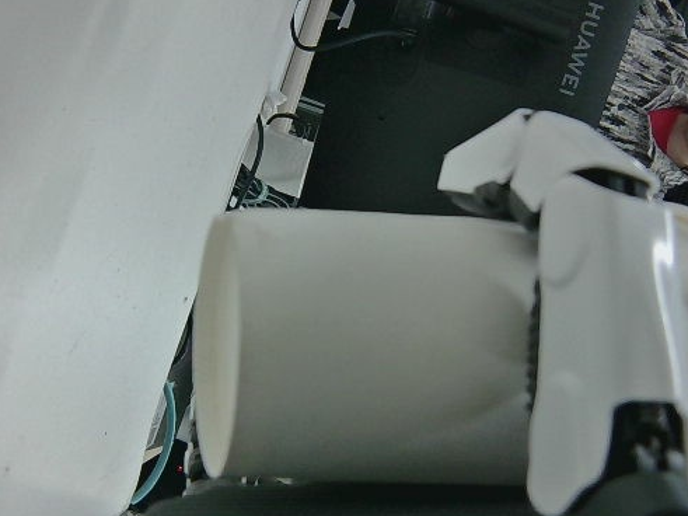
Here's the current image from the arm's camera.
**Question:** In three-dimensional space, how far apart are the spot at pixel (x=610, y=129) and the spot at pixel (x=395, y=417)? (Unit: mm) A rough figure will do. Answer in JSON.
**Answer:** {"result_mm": 1364}

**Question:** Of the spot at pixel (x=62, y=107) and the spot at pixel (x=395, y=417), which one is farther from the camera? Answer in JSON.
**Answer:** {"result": "spot at pixel (x=62, y=107)"}

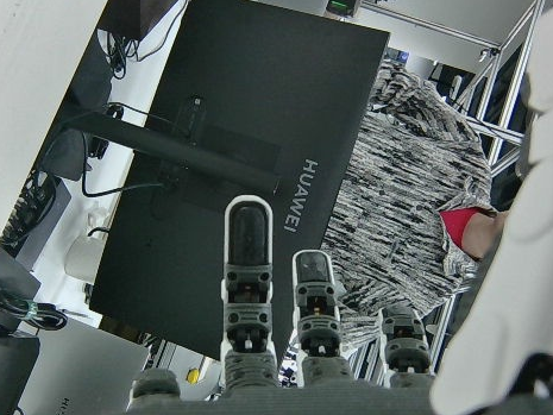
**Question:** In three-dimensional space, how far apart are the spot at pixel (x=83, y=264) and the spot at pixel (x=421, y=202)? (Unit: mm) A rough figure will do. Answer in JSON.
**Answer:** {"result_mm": 811}

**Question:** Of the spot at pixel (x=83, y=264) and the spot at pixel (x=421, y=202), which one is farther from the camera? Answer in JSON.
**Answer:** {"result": "spot at pixel (x=421, y=202)"}

